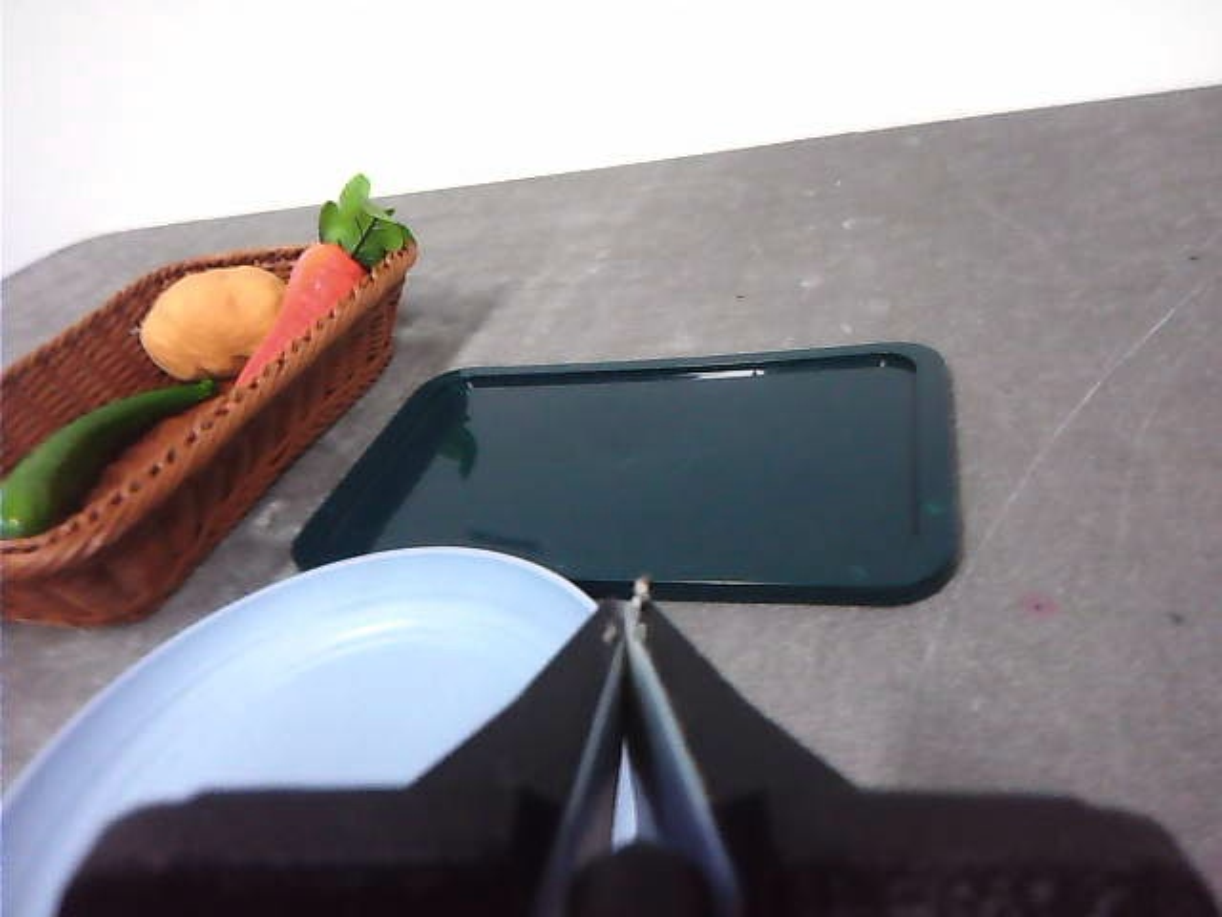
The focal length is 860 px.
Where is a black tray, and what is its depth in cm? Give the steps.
Pixel: (749, 476)
Endpoints: (348, 473), (953, 473)
Apparent size = 953 - 348 = 605 px
Real size: about 26.7 cm
Depth = focal length * real size / apparent size = 860 * 26.7 / 605 = 38.0 cm
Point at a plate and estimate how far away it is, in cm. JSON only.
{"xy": [354, 669], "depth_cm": 30.6}
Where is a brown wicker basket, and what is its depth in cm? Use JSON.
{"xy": [180, 488], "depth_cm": 33.9}
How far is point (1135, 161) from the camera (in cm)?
52.5
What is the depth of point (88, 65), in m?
0.800
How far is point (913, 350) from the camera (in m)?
0.392
